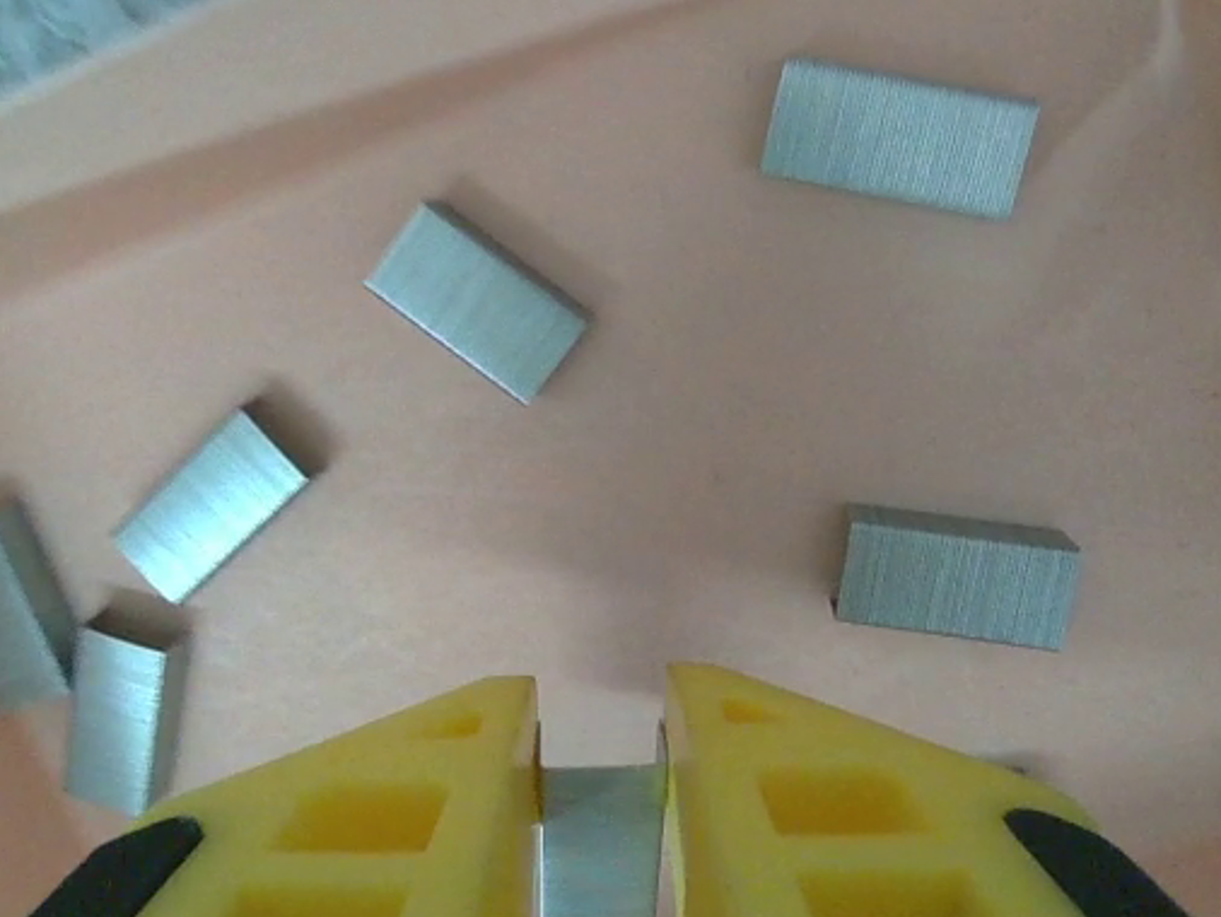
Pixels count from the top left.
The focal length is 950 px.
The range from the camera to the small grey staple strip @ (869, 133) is 99 millimeters.
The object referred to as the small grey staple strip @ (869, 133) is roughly 27 millimeters long.
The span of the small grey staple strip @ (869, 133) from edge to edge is 12 millimeters.
